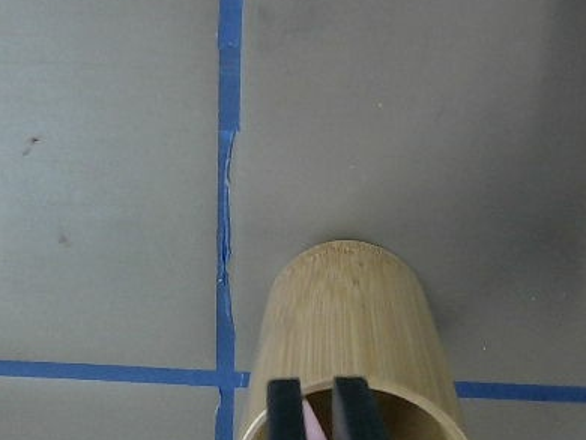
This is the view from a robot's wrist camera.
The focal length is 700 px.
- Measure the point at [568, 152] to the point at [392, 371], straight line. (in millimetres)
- They're about 147 mm apart.
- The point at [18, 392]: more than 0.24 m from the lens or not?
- yes
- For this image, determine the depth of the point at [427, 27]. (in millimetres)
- It's about 303 mm away.
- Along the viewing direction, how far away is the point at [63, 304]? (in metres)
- About 0.360 m from the camera.
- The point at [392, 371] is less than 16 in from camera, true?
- yes
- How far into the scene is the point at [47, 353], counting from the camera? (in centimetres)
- It's roughly 37.2 cm from the lens.
